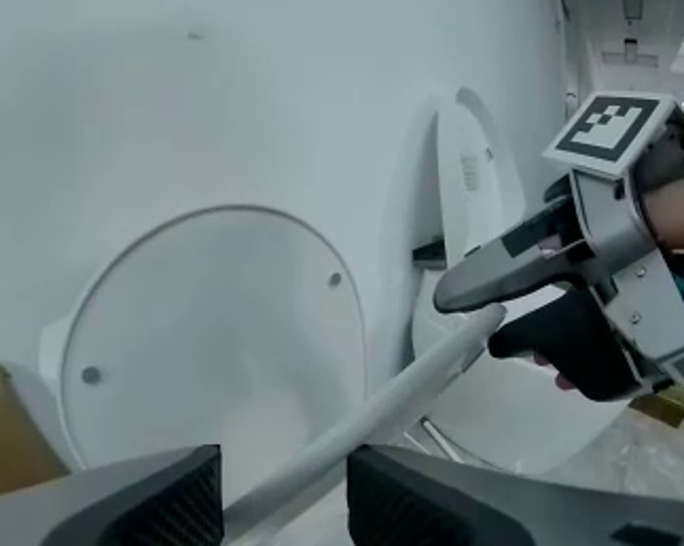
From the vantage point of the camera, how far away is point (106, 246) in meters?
0.368

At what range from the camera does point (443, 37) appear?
2.720 feet

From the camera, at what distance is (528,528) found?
0.044 metres

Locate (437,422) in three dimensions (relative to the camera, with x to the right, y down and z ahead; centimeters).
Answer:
(32.6, 48.6, 99.8)

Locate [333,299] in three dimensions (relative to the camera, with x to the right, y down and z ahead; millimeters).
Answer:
(-10, 31, 380)

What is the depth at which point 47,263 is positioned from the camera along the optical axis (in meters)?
0.312

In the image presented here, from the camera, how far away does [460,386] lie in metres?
0.855

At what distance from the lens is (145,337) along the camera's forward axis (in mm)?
230

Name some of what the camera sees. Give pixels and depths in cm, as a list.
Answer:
- lid [212, 343]: 27.6 cm
- plain white wall [32, 68]: 24.3 cm

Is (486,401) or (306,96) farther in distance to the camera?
(486,401)

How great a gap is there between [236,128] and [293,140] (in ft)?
0.385

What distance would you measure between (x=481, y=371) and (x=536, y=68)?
1.721 meters

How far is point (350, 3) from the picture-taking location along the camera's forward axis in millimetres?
568

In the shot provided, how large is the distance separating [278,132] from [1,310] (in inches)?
20.12

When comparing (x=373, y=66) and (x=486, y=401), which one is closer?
(x=373, y=66)

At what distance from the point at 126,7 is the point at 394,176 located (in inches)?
25.69

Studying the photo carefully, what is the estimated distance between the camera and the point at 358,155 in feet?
2.254

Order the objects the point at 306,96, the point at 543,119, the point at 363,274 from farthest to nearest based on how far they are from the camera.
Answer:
the point at 543,119 > the point at 363,274 > the point at 306,96
